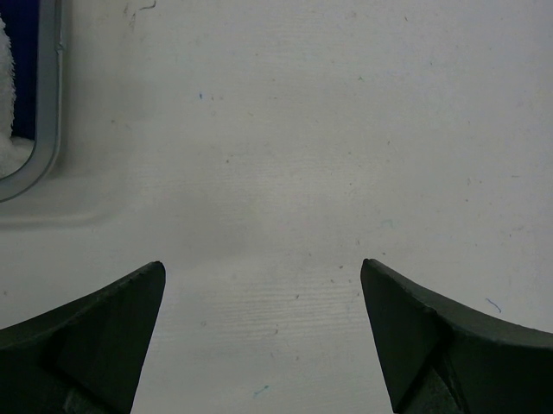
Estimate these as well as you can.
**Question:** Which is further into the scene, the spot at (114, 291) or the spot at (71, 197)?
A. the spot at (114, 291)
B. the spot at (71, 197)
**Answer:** B. the spot at (71, 197)

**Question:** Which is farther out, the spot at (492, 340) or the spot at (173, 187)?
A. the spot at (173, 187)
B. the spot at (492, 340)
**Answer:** A. the spot at (173, 187)

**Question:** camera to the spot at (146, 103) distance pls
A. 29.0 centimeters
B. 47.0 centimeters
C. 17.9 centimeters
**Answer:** A. 29.0 centimeters

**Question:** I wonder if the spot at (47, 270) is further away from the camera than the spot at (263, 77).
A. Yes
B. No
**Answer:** B. No

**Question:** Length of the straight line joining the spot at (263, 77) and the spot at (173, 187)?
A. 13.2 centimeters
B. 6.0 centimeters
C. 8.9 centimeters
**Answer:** A. 13.2 centimeters

